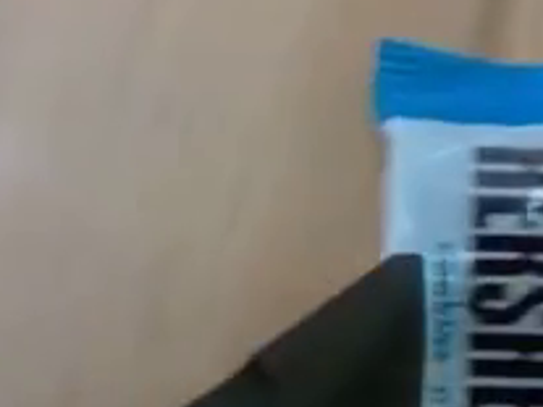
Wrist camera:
Query: Estimate depth: point <242, 174>. Roughly is fine.
Result: ~14cm
Query: Under 6.1cm from the camera, point <455, 198>?
Result: no
Query: Could you estimate how far point <525, 237> is from the camera? Roughly is fine.
Result: ~11cm
